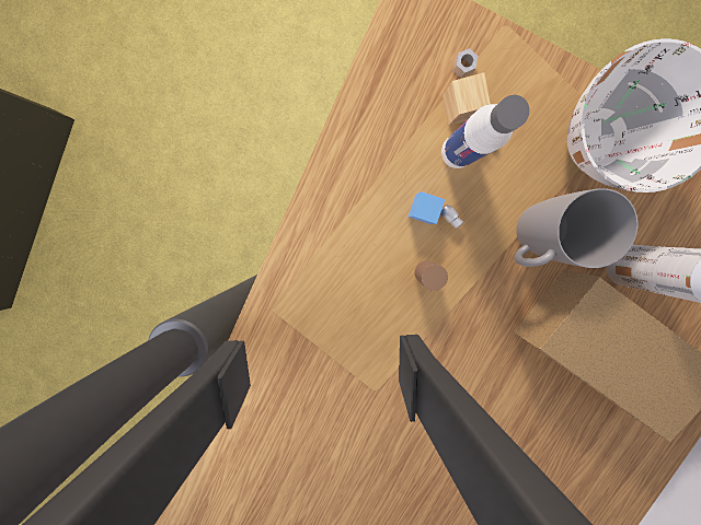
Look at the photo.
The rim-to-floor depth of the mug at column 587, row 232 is 9.3 cm.
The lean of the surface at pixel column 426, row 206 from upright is 90 degrees.
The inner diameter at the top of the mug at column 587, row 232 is 8.5 cm.
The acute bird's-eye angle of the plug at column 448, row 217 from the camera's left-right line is 48 degrees.
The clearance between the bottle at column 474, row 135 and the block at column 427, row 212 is 5.0 cm.
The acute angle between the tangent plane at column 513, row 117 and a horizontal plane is 0 degrees.
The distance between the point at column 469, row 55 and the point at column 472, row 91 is 6.3 cm.
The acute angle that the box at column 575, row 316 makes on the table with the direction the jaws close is 37 degrees.
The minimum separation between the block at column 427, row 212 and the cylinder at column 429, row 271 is 5.3 cm.
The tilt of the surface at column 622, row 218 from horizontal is 89 degrees.
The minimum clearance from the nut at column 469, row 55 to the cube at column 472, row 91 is 1.6 cm.
